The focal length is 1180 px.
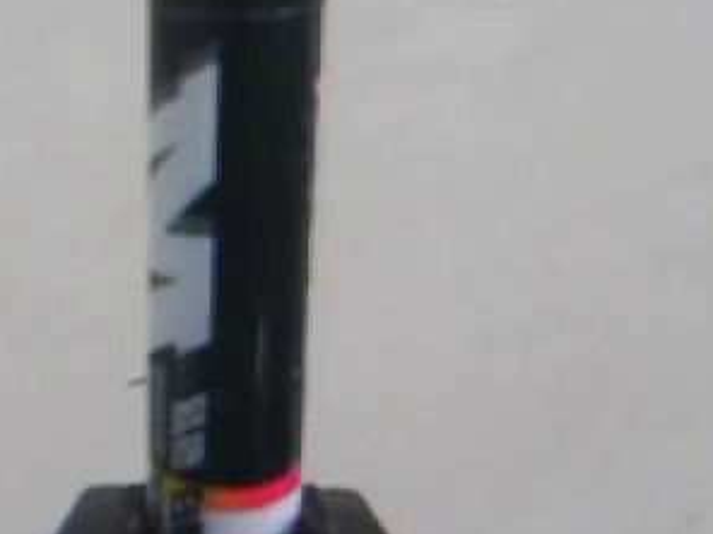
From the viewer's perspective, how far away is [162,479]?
0.099 m

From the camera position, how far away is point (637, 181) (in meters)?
0.210

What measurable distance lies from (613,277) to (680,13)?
0.149ft

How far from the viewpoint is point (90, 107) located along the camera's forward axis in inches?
7.49

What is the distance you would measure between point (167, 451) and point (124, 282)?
0.103 metres

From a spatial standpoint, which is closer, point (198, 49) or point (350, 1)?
point (198, 49)

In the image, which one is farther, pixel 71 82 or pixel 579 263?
pixel 579 263

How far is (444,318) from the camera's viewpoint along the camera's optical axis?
20.9cm

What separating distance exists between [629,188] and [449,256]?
0.107 feet

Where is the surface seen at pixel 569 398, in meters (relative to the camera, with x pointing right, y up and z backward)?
(0.037, -0.023, -0.216)

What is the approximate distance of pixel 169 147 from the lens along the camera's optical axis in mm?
89

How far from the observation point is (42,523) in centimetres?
20.4

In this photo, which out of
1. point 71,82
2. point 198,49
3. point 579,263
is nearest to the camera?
point 198,49

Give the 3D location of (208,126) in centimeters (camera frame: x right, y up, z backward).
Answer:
(-1.1, 1.0, -8.7)

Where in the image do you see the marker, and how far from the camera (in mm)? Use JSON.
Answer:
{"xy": [230, 217], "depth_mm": 89}

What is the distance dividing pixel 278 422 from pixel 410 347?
0.365ft

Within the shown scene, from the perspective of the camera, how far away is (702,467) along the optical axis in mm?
223

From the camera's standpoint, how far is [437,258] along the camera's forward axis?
206 mm
